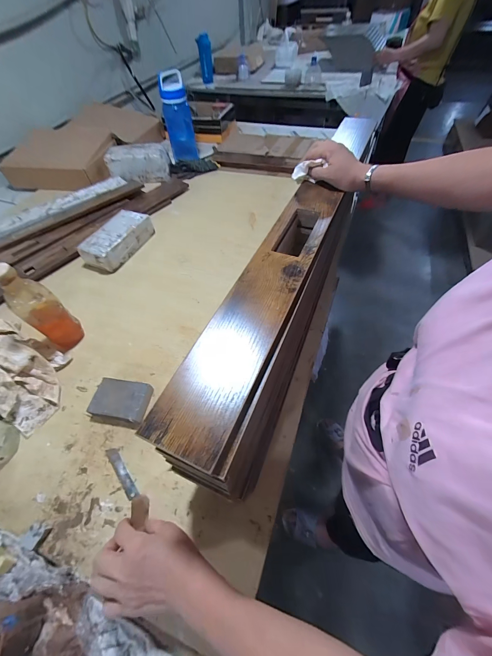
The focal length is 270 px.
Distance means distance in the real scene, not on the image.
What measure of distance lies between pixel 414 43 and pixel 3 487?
2.54m

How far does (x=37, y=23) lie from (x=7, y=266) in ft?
4.32

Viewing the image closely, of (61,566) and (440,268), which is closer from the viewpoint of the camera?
(61,566)

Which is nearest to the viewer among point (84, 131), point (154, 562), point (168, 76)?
point (154, 562)

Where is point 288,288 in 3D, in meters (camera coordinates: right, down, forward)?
(0.057, -0.054, 0.364)

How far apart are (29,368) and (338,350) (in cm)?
162.2

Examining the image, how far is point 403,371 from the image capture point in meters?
0.36

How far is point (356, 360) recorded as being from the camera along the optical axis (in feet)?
5.82

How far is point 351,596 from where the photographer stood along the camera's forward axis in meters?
0.96

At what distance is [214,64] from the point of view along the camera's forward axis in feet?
6.17

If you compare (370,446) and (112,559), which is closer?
(112,559)

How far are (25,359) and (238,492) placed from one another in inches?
18.36

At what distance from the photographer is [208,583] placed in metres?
0.29

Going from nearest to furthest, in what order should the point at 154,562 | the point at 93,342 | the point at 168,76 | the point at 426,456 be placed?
the point at 426,456, the point at 154,562, the point at 93,342, the point at 168,76

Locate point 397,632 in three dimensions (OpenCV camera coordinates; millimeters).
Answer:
(493, 992, 872)

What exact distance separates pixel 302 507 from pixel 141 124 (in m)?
1.80

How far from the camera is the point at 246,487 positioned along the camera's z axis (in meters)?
0.39

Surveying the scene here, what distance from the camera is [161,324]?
62.2 centimetres

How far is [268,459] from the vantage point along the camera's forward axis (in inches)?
16.92

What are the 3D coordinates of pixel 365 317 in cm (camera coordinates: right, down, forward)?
(81.8, -7.3, 183.3)

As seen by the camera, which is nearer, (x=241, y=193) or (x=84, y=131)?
(x=241, y=193)

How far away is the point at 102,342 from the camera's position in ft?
1.97

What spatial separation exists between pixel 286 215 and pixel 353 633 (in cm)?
130.2
